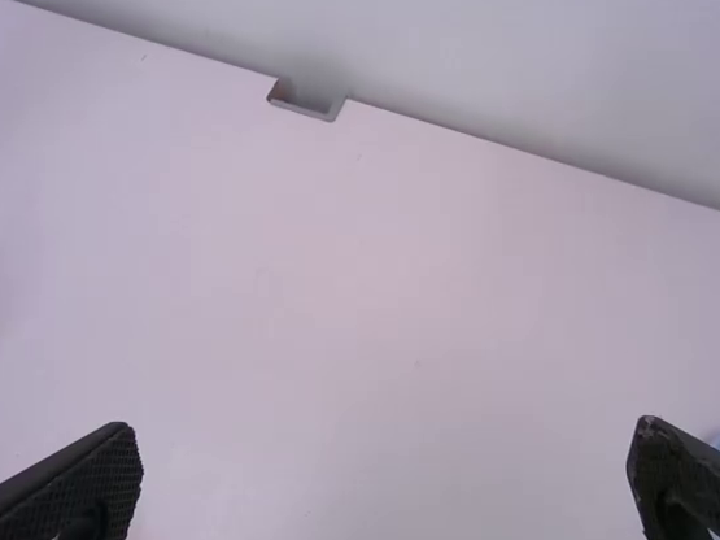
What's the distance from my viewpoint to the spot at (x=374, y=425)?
0.324 m
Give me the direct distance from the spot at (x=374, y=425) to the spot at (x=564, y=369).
0.135 m
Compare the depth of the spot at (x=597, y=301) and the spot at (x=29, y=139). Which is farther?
the spot at (x=29, y=139)
